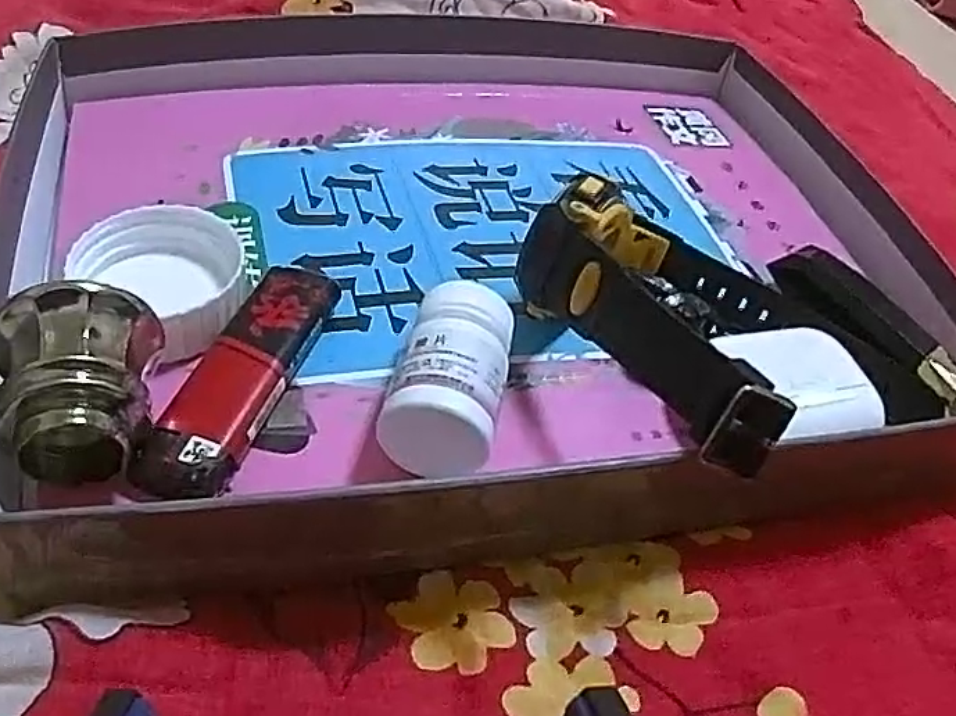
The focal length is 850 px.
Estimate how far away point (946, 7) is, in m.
0.589
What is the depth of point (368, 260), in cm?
25.3
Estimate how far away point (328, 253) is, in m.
0.254
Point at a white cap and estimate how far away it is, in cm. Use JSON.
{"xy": [163, 265], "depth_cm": 22.8}
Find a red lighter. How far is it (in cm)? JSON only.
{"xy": [239, 383], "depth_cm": 20.6}
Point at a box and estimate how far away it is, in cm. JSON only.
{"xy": [489, 536], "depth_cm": 19.0}
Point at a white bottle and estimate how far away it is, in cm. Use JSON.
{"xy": [447, 383], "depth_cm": 19.0}
